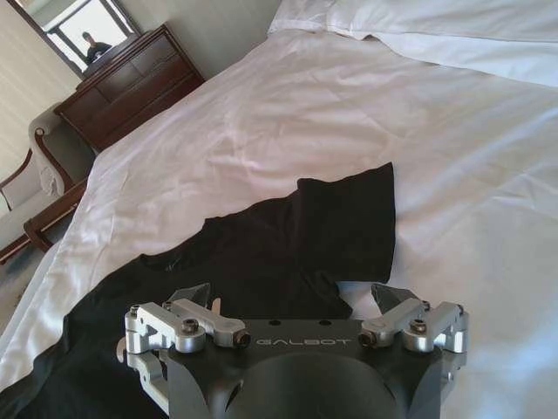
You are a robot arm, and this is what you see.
Prompt: I need to know which of the surface at (127, 225) and the surface at (23, 220) is farther from the camera.
Response: The surface at (23, 220)

Prompt: depth from camera for the surface at (21, 42)
(in m)
Response: 2.90m

Prompt: what depth is the surface at (232, 175) at
(in m)
Response: 0.74m

Prompt: distance from camera to the surface at (26, 149)? (in m)
Response: 3.33m

Prompt: distance the surface at (23, 220) and the surface at (232, 175)
(in m)
Response: 3.06m

Prompt: What's the camera's distance to the surface at (51, 19)? (in m)
Response: 2.84m

Prompt: Quick one: depth of the surface at (186, 46)? (in m)
Response: 3.21m

Prompt: Give me the direct distance from the surface at (186, 46) to the surface at (51, 19). (in m)
Response: 1.10m

